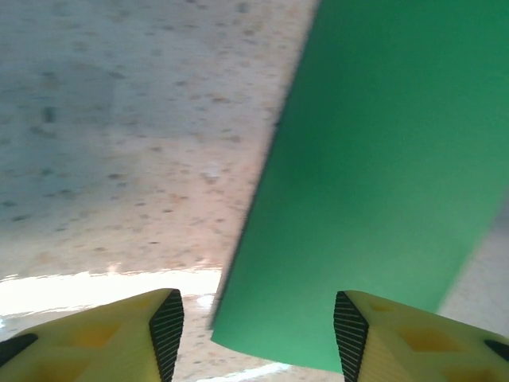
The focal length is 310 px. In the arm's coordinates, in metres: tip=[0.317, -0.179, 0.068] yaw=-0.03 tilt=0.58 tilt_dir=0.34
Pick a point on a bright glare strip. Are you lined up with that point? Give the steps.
Bright glare strip: pixel (73, 292)
Where the gripper would land: (192, 236)
Error right in the picture ≈ -0.050 m
Error up in the picture ≈ -0.013 m
Picture right, in the arm's axes = (cos(yaw), sin(yaw)) = (cos(-0.03), sin(-0.03)) = (1.000, -0.030)
Picture up, in the arm's axes = (-sin(yaw), cos(yaw)) = (0.030, 1.000)
Move = error right · picture right + error up · picture up = -0.050 · (1.000, -0.030) + (-0.013) · (0.030, 1.000) = (-0.050, -0.011) m
Target = tip + move = (0.317, -0.179) + (-0.050, -0.011) = (0.267, -0.190) m
Length of the move = √((-0.050)² + (-0.011)²) = 0.051 m
Lined up (within 0.02 m)? 0.051 ≥ 0.02, so no
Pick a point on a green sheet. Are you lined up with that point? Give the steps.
Green sheet: pixel (384, 182)
Where the gripper would land: (192, 236)
Error right in the picture ≈ 0.113 m
Error up in the picture ≈ 0.013 m
Picture right, in the arm's axes = (cos(yaw), sin(yaw)) = (cos(-0.03), sin(-0.03)) = (1.000, -0.030)
Picture up, in the arm's axes = (-sin(yaw), cos(yaw)) = (0.030, 1.000)
Move = error right · picture right + error up · picture up = 0.113 · (1.000, -0.030) + 0.013 · (0.030, 1.000) = (0.113, 0.010) m
Target = tip + move = (0.317, -0.179) + (0.113, 0.010) = (0.430, -0.169) m
Length of the move = √(0.113² + 0.010²) = 0.113 m
Lined up (within 0.02 m)? 0.113 ≥ 0.02, so no
